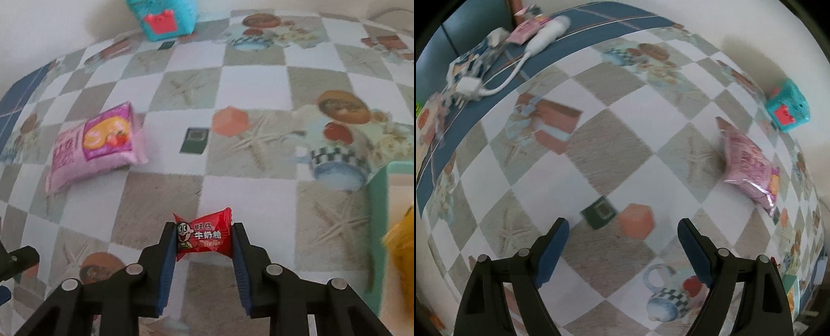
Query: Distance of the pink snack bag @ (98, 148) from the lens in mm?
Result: 152 mm.
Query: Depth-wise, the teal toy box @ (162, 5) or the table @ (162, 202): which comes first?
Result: The table.
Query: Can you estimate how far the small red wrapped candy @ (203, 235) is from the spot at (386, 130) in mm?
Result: 174 mm.
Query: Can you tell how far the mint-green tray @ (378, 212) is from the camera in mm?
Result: 102 mm.
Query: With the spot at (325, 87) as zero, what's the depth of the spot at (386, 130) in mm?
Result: -32 mm.
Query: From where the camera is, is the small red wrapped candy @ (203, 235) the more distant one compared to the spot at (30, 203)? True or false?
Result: False.
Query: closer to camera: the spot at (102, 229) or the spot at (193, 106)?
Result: The spot at (102, 229).
